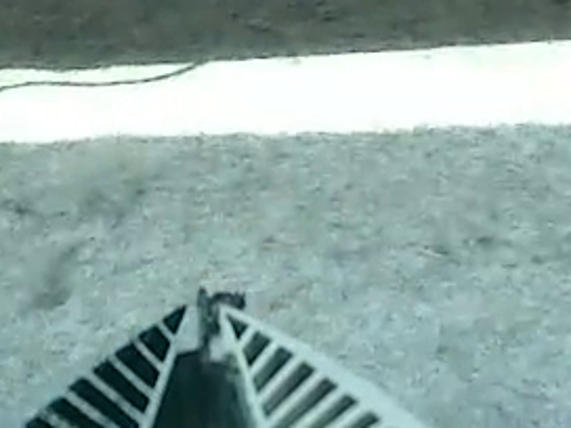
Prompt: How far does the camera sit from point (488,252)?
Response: 29.2 centimeters

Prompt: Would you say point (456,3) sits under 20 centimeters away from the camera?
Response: No

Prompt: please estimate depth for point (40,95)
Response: 37.1 centimeters

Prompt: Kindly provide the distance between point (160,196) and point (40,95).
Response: 8.6 centimeters

